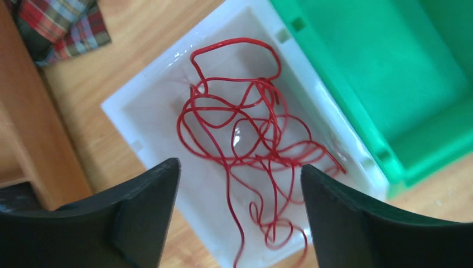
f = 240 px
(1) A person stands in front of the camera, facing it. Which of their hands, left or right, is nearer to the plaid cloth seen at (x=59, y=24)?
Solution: right
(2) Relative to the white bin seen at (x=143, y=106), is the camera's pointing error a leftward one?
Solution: no
